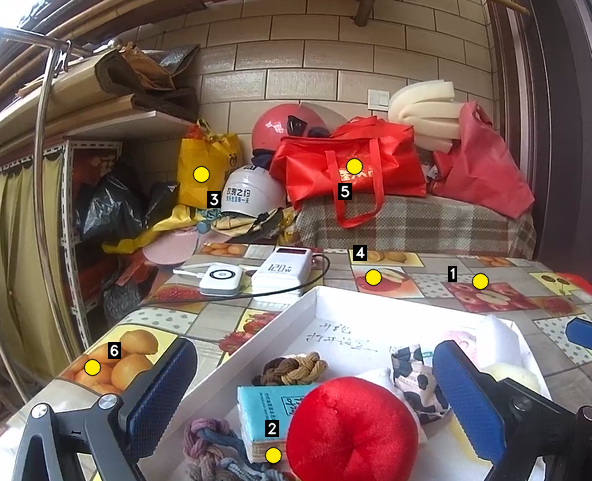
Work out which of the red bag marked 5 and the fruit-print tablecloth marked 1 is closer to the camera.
Going with the fruit-print tablecloth.
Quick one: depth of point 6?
204mm.
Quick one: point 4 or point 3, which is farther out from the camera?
The farther one is point 3.
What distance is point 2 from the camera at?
Around 132mm.
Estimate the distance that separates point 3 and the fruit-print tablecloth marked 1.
784mm
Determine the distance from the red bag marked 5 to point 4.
Close to 332mm.
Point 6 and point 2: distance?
Straight line: 200mm.
